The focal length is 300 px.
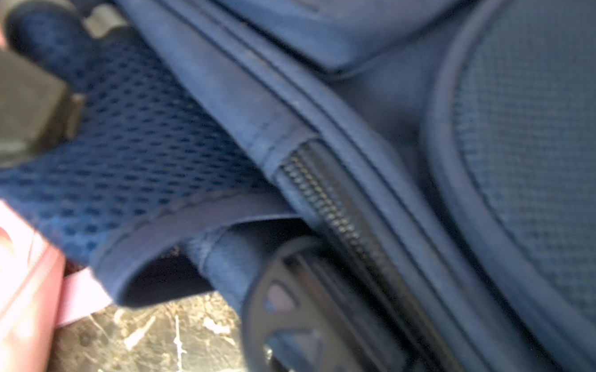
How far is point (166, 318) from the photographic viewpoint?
0.168m

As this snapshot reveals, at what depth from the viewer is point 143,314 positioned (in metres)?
0.172

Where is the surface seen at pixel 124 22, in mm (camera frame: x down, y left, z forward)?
(-36, 41, 72)

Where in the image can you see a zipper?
(340, 212)

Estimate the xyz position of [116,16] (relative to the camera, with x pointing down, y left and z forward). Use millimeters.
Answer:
(-39, 44, 73)

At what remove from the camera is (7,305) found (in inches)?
6.42

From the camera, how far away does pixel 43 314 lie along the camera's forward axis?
173mm

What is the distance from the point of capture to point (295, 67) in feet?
0.236

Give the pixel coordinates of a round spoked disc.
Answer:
(321, 332)

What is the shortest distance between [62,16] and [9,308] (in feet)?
0.559

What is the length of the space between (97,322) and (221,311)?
82mm

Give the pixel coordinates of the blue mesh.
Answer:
(138, 139)

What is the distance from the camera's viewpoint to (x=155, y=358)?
166 millimetres

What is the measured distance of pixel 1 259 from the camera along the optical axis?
0.552ft

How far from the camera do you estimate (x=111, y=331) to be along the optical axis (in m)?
0.176
